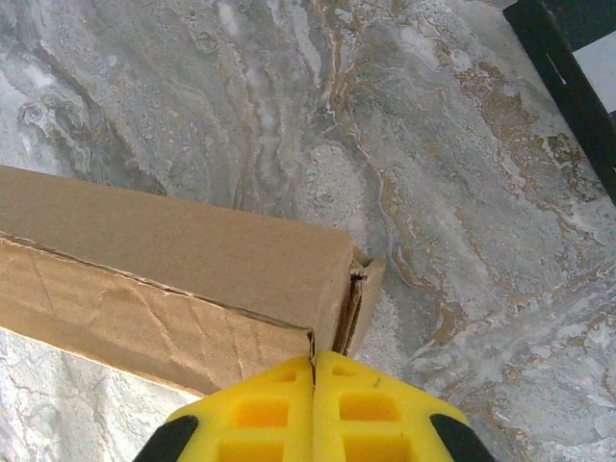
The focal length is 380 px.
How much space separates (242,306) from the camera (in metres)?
0.09

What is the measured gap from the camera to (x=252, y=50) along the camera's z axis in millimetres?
301

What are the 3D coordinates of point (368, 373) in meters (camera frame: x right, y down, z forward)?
(0.012, 0.030, 0.079)

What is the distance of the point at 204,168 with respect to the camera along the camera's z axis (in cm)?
30.6

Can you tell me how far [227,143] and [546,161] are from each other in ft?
0.76

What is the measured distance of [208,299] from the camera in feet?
0.30

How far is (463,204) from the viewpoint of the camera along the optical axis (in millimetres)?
257

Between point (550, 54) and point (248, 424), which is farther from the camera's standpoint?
point (550, 54)

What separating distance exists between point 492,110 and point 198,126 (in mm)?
223

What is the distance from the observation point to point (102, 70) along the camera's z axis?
0.34 m

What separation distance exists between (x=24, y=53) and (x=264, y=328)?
0.42m

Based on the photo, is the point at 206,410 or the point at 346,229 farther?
the point at 346,229

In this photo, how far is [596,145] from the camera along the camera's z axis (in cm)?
22.4

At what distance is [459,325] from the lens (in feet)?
0.83

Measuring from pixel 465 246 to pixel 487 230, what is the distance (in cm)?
1.8

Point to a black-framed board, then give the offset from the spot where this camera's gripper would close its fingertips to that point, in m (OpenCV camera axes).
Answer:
(577, 58), offset (0.150, -0.133, 0.115)

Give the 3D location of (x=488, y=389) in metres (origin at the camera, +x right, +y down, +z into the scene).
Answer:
(0.119, 0.105, 0.247)

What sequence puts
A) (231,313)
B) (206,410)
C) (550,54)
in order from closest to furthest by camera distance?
(206,410)
(231,313)
(550,54)

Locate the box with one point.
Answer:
(173,260)
